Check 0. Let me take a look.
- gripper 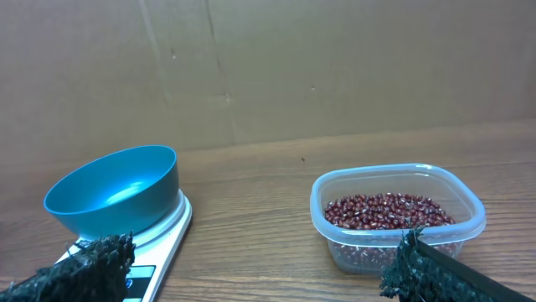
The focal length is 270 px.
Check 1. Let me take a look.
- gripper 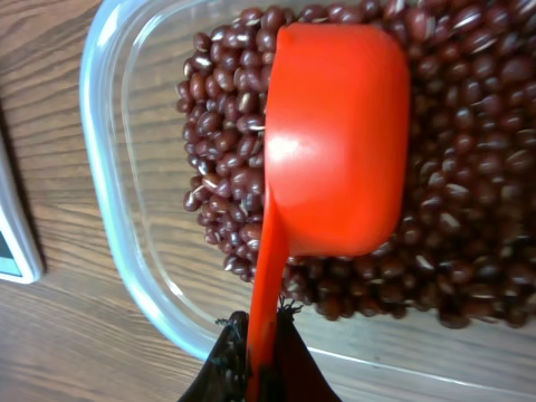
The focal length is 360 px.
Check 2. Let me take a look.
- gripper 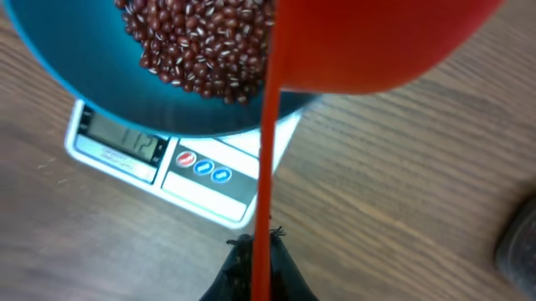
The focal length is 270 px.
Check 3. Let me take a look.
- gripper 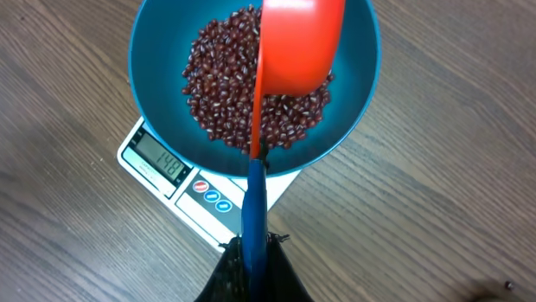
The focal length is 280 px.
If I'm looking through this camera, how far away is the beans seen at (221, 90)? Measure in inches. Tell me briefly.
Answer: It's roughly 8.9 inches from the lens.
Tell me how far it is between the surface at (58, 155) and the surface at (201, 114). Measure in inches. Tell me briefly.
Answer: Close to 7.4 inches.
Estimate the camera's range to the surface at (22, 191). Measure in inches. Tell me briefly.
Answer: 11.6 inches, roughly.
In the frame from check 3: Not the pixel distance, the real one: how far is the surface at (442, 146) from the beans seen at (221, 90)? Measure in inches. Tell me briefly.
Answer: Best guess: 8.3 inches.
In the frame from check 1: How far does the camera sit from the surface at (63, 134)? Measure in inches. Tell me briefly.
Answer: Depth: 9.1 inches.
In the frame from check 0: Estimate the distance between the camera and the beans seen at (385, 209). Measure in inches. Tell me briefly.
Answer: Around 12.0 inches.
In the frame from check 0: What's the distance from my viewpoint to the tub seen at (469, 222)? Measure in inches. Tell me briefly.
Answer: Somewhere near 9.3 inches.
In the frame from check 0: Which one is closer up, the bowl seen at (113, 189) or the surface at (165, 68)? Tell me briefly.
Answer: Should be the bowl seen at (113, 189).
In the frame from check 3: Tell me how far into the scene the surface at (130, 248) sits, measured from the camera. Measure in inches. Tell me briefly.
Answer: Estimated at 11.1 inches.
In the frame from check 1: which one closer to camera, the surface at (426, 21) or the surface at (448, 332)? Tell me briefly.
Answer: Should be the surface at (426, 21).
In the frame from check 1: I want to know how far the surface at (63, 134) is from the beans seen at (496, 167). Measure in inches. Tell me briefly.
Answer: Around 9.4 inches, point to point.
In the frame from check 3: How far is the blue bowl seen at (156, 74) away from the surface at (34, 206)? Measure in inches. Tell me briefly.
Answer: Close to 8.6 inches.
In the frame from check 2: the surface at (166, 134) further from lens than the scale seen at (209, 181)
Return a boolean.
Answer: false
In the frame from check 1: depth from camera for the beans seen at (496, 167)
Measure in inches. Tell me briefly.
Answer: That's 3.6 inches.
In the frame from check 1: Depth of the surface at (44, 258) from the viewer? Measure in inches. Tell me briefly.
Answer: The surface at (44, 258) sits about 11.1 inches away.
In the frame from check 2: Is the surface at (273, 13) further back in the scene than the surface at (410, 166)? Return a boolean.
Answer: false
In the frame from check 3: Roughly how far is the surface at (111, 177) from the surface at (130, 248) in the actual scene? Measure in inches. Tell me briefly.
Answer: I'd say 2.9 inches.
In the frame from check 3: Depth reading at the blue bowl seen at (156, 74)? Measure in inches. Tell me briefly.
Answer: Depth: 8.2 inches.
